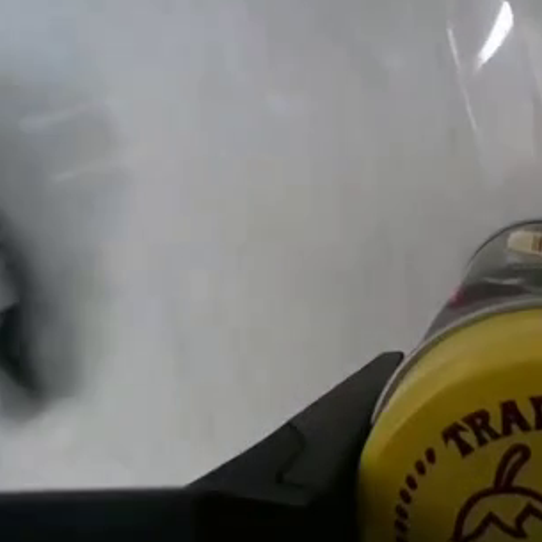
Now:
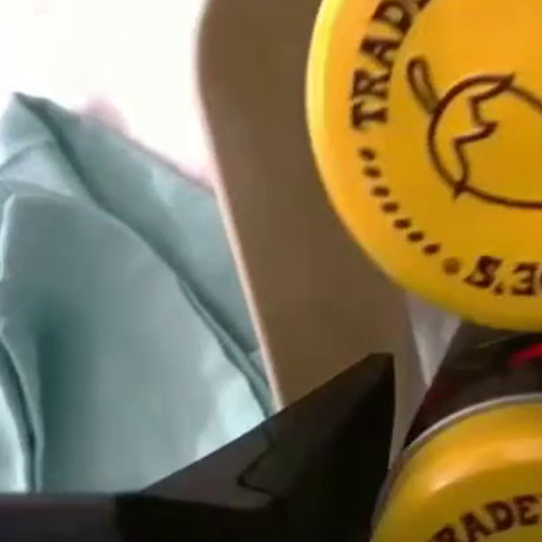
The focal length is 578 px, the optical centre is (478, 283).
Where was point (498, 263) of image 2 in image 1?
out of view
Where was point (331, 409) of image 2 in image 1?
on the gripper
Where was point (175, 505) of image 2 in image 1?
on the gripper
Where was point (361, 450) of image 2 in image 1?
on the gripper
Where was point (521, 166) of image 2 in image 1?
out of view
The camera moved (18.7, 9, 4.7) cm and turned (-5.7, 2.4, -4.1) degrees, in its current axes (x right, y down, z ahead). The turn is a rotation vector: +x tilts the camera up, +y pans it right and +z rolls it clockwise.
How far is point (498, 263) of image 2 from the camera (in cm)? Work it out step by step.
Match in image 1: out of view, so can't triangulate
Depth by eye: about 5.8 cm
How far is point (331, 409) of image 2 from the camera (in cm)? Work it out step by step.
Match in image 1: it moves with the camera, so can't triangulate
Depth by eye: about 7.9 cm
